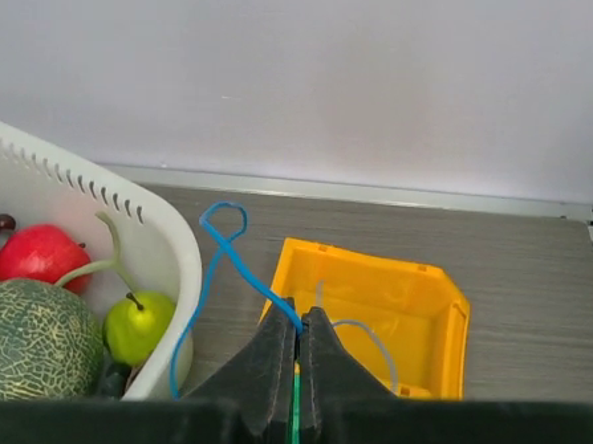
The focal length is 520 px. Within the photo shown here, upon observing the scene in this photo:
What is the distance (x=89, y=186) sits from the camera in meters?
0.41

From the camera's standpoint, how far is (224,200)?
581 mm

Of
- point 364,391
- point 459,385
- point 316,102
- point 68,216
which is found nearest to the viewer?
point 364,391

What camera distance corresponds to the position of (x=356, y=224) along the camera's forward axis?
569mm

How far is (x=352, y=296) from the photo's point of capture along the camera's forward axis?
49.9cm

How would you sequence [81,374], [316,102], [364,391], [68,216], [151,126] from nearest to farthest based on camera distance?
1. [364,391]
2. [81,374]
3. [68,216]
4. [316,102]
5. [151,126]

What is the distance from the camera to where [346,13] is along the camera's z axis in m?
0.44

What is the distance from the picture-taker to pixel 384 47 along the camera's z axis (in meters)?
0.47

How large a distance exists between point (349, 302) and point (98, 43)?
1.113 ft

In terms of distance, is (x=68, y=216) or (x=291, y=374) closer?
(x=291, y=374)

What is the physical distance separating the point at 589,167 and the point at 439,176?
0.16 m

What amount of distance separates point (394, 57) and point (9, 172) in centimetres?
35.3

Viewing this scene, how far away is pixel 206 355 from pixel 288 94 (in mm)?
264

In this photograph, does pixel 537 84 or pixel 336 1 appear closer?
pixel 336 1

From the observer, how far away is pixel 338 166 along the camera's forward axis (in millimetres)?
595

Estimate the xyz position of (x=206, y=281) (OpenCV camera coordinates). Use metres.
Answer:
(-0.088, 0.059, 0.507)

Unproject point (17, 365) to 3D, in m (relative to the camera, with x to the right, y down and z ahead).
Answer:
(-0.192, 0.099, 0.353)

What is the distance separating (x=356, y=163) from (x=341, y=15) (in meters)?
0.18

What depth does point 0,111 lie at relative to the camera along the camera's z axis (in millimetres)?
575

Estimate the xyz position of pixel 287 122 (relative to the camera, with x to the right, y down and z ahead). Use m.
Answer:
(-0.009, -0.103, 0.549)

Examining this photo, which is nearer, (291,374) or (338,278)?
(291,374)

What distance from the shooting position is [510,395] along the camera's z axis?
462 mm

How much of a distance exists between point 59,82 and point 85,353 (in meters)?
0.29
